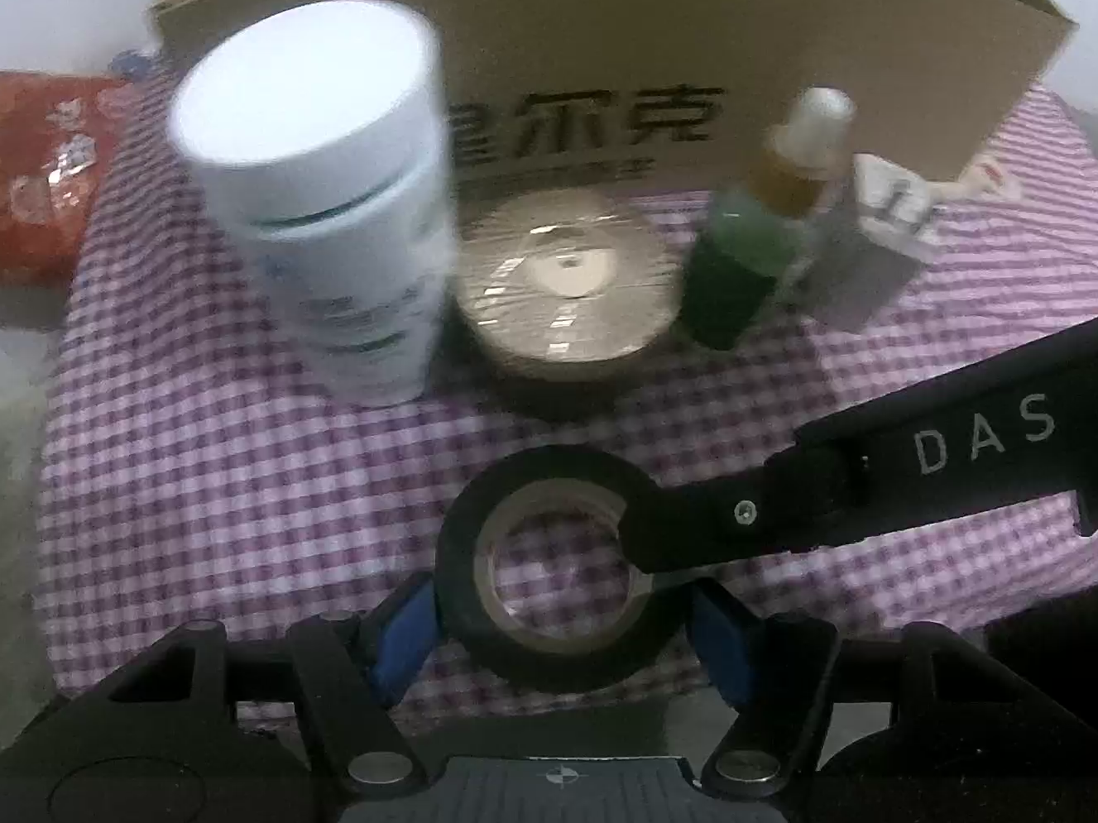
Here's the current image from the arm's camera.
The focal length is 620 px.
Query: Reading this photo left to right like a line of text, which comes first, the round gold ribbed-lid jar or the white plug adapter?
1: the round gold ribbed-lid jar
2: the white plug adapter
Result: 1
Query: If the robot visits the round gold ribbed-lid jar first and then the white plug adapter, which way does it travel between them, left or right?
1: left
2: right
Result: 2
